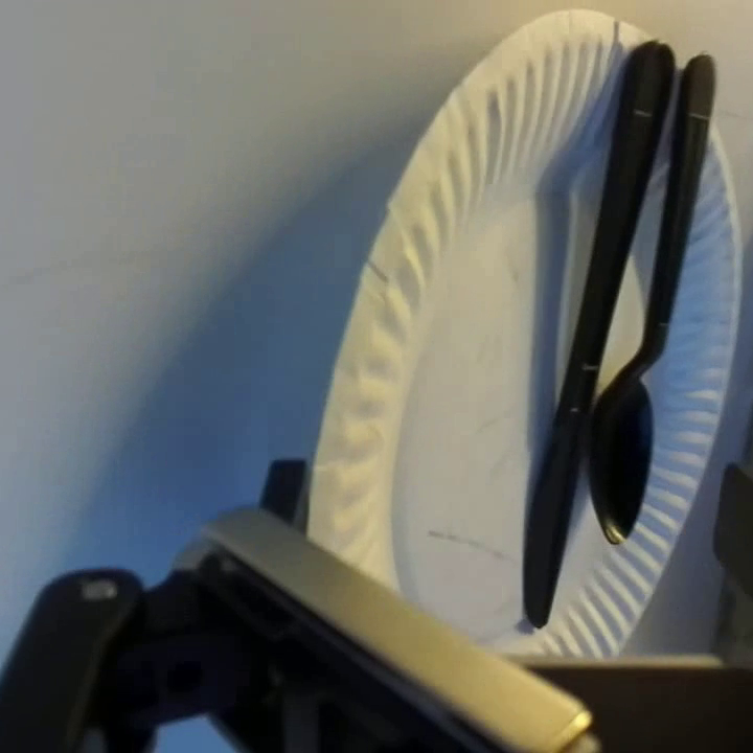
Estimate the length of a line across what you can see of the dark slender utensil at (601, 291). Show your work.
Real span ≈ 17.7 cm
Endpoints: (530, 621), (655, 42)
Apparent span = sqrt((655 - 530)^2 + (621 - 42)^2) = 592 px
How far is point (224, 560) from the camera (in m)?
0.112
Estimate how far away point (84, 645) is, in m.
0.092
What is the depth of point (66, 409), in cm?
12.8
